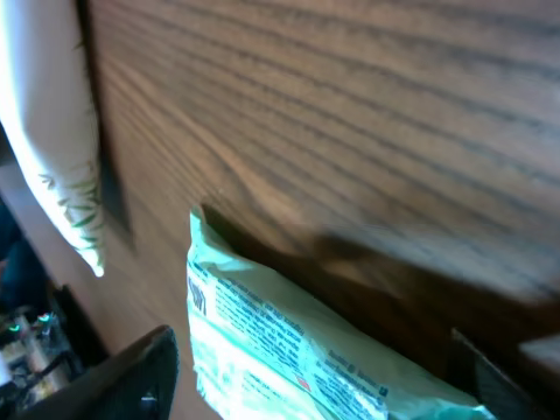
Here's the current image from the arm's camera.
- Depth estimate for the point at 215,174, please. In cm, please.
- 14.9 cm
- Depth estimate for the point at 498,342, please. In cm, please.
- 8.3 cm
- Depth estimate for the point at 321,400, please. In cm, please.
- 9.7 cm
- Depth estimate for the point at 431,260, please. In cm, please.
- 9.0 cm
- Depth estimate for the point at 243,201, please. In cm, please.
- 14.1 cm
